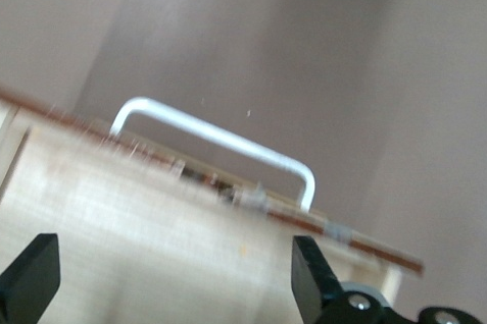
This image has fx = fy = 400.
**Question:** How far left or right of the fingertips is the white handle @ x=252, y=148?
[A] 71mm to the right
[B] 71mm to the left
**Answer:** A

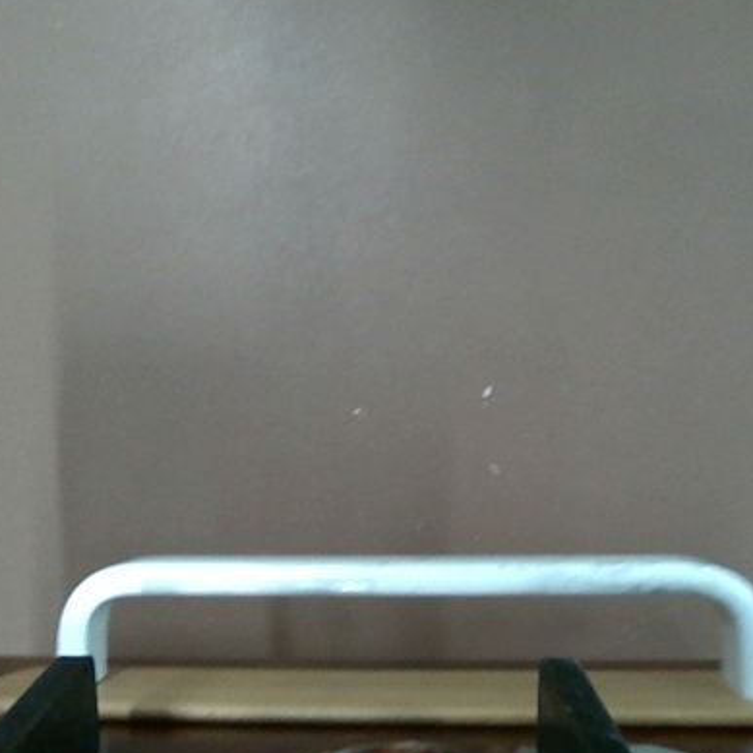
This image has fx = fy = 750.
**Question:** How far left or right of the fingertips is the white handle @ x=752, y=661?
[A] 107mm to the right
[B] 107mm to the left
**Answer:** A

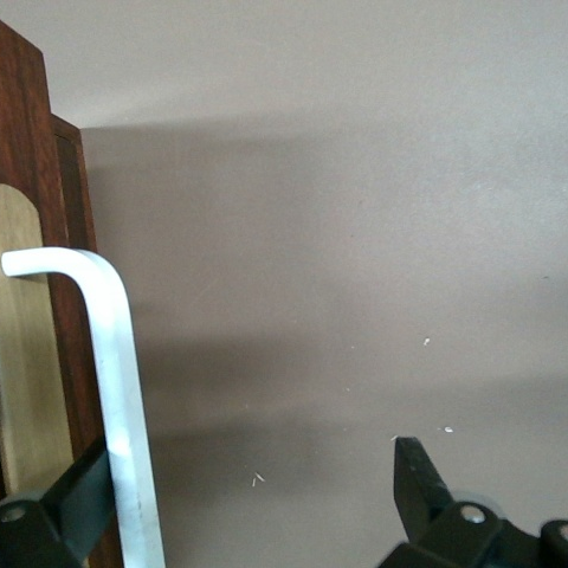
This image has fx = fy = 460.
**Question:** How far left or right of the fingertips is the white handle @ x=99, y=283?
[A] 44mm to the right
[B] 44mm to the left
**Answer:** B

